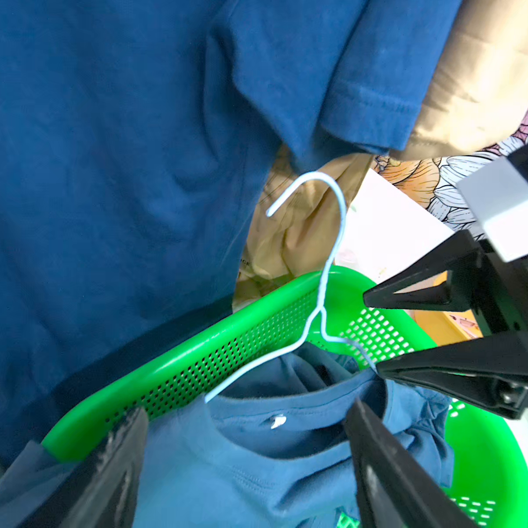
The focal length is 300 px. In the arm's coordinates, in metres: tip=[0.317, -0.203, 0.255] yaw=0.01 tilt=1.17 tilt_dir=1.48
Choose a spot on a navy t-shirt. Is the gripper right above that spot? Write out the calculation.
Navy t-shirt: at (59, 140)
Where the gripper would land: (208, 469)
Error right in the picture ~ -0.125 m
Error up in the picture ~ 0.162 m
Picture right, in the arm's axes = (cos(yaw), sin(yaw)) = (cos(0.01), sin(0.01)) = (1.000, 0.010)
Picture up, in the arm's axes = (-sin(yaw), cos(yaw)) = (-0.010, 1.000)
Move = error right * picture right + error up * picture up = -0.125 * (1.000, 0.010) + 0.162 * (-0.010, 1.000) = (-0.127, 0.161) m
New position = tip + move = (0.317, -0.203) + (-0.127, 0.161) = (0.190, -0.042) m
Distance to move = sqrt((-0.127)**2 + 0.161**2) = 0.205 m
Lined up (within 0.02 m)? 0.205 >= 0.02, so no
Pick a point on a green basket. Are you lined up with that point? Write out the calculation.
Green basket: at (490, 490)
Where the gripper would land: (208, 469)
Error right in the picture ~ 0.260 m
Error up in the picture ~ -0.006 m
Picture right, in the arm's axes = (cos(yaw), sin(yaw)) = (cos(0.01), sin(0.01)) = (1.000, 0.010)
Picture up, in the arm's axes = (-sin(yaw), cos(yaw)) = (-0.010, 1.000)
Move = error right * picture right + error up * picture up = 0.260 * (1.000, 0.010) + (-0.006) * (-0.010, 1.000) = (0.260, -0.003) m
New position = tip + move = (0.317, -0.203) + (0.260, -0.003) = (0.577, -0.206) m
Distance to move = sqrt(0.260**2 + (-0.003)**2) = 0.260 m
Lined up (within 0.02 m)? 0.260 >= 0.02, so no
